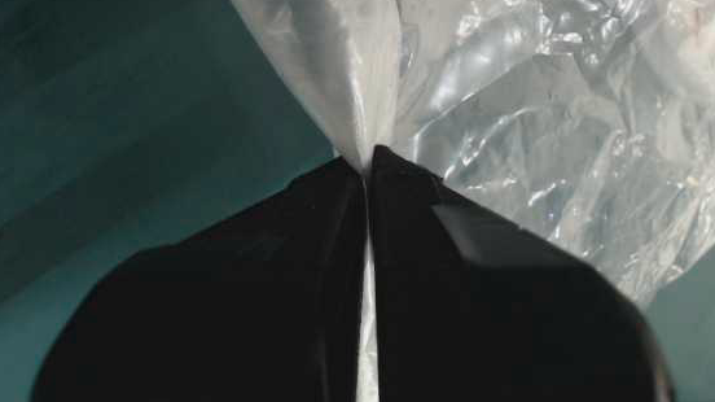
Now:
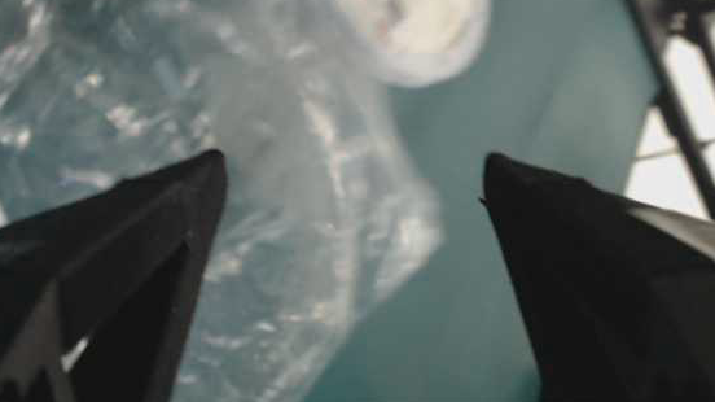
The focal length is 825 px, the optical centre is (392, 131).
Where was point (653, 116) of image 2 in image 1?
out of view
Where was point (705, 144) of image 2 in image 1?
out of view
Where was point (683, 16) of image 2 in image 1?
out of view
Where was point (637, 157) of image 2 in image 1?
out of view
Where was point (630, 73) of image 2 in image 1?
out of view
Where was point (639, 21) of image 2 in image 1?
out of view
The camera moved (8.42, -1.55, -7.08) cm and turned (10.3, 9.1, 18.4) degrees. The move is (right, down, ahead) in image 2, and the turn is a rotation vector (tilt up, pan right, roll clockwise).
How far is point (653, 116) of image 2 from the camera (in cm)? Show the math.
Match in image 1: out of view, so can't triangulate
Depth by eye ≈ 75.1 cm
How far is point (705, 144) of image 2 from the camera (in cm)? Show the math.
Match in image 1: out of view, so can't triangulate
Depth by eye ≈ 79.3 cm
